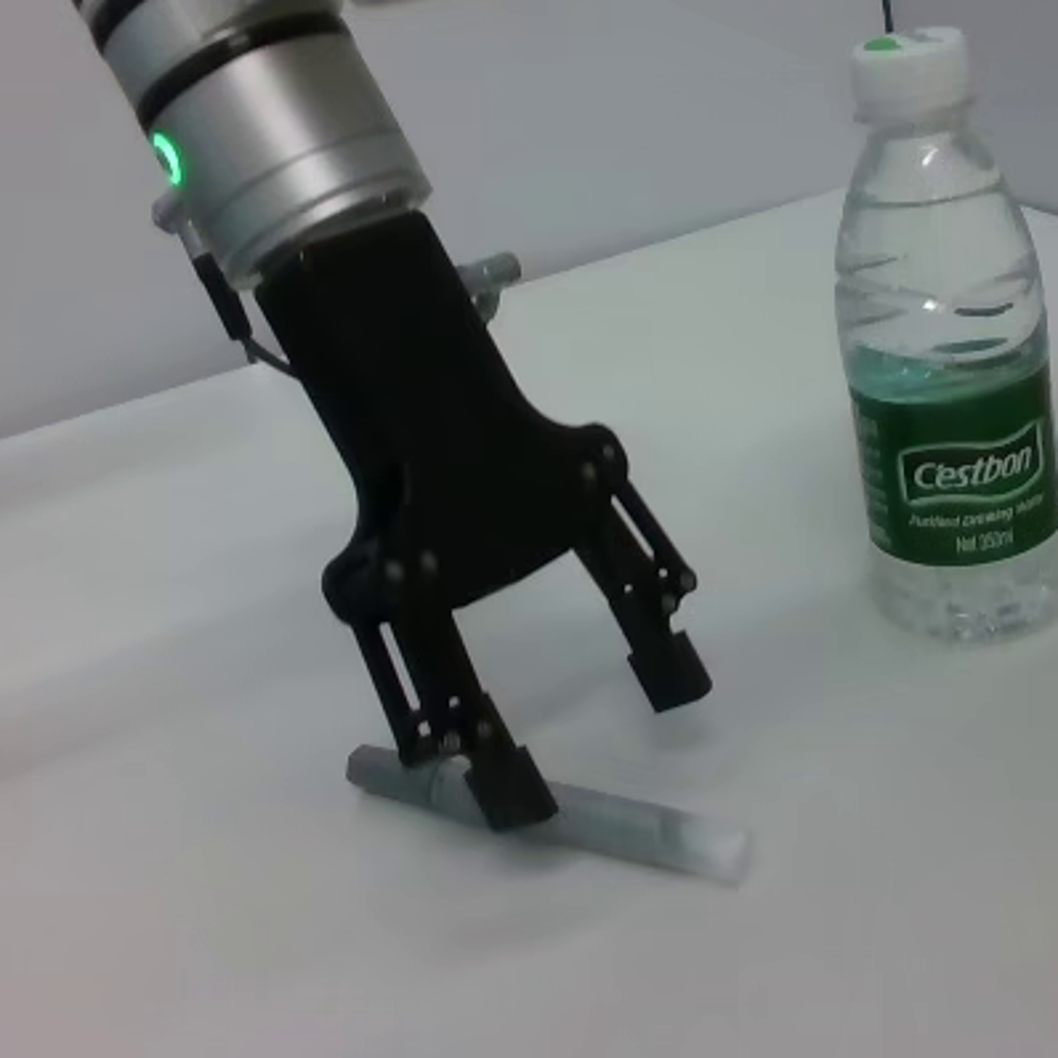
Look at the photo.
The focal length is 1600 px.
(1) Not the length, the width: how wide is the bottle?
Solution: ~0.057 m
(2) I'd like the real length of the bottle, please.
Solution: ~0.179 m
